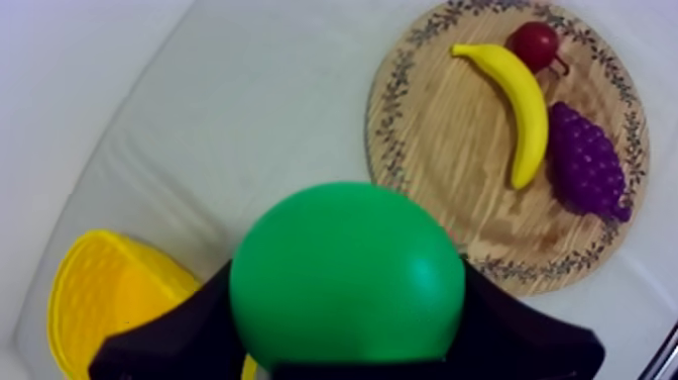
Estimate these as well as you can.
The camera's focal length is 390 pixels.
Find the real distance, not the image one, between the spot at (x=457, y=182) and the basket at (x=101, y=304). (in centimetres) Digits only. 43.3
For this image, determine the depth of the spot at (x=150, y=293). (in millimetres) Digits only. 415
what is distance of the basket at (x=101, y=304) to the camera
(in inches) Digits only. 15.6
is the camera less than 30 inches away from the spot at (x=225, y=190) Yes.
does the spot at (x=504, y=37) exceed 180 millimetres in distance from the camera Yes.
